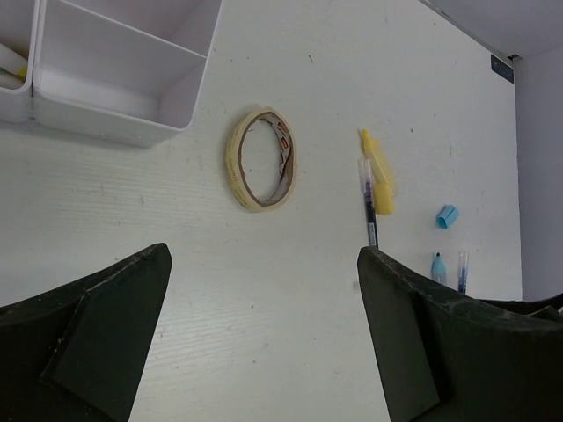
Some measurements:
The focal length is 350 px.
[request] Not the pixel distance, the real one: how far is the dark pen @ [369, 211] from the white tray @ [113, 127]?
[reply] 320 millimetres
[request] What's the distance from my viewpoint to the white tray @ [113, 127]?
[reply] 241 millimetres
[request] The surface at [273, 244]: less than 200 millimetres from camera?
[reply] no
